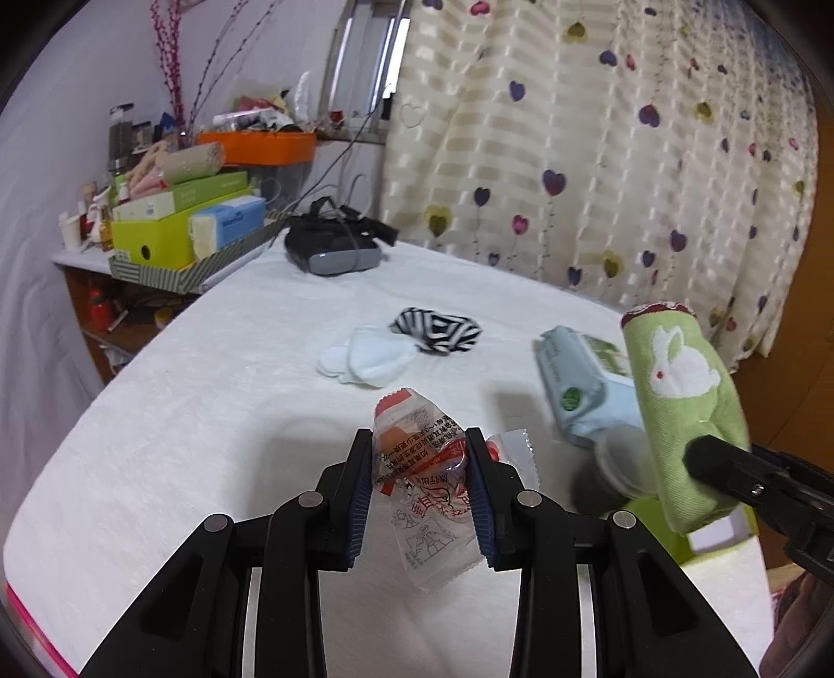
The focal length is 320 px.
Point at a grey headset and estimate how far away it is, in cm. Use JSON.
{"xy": [334, 251], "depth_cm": 41.7}
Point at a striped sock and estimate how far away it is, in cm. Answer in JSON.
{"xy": [438, 329], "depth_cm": 33.4}
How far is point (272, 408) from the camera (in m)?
0.24
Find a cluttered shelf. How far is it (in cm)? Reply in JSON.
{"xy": [172, 230], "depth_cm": 35.8}
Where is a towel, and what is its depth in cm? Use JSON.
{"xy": [678, 397], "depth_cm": 10.5}
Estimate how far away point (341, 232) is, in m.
0.43
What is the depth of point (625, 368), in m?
0.27
